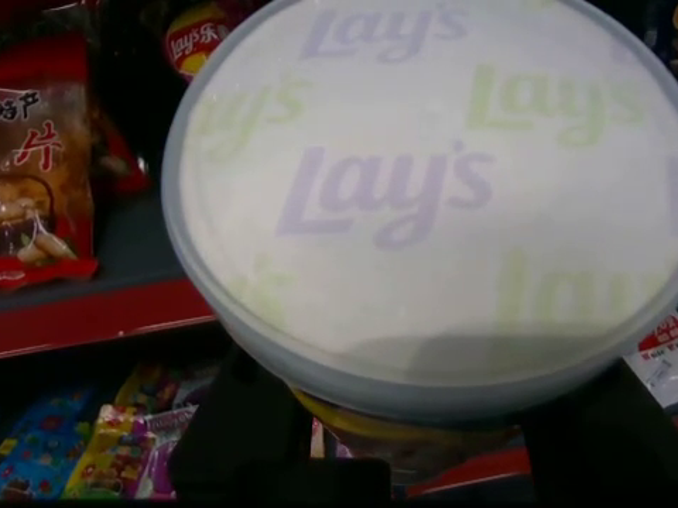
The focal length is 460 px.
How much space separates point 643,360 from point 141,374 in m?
0.816

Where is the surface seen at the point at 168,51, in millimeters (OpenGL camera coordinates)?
(-177, 212, -499)

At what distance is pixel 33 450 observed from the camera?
2.543ft

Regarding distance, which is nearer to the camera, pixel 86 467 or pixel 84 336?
pixel 84 336

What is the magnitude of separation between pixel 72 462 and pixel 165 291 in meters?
0.543

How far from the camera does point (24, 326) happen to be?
1.341 ft

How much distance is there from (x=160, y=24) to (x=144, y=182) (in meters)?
0.171

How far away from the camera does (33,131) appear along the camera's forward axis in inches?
17.92

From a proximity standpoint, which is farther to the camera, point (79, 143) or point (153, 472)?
point (153, 472)

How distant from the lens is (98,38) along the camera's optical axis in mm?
542

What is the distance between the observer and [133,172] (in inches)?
21.27

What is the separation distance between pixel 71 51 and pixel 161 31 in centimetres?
9.1

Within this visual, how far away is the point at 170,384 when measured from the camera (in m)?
0.810

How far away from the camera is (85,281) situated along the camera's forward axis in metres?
0.408

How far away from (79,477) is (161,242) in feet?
1.632

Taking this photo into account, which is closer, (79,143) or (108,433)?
(79,143)

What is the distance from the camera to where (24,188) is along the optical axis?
0.430 meters

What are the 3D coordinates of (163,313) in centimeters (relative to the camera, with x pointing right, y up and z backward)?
(-14.4, -5.0, -39.1)

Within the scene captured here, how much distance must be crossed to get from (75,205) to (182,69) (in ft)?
0.568

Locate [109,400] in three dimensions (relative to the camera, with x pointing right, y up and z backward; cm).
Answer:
(-39.0, -25.0, -81.1)

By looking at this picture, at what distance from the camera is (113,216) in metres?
0.493
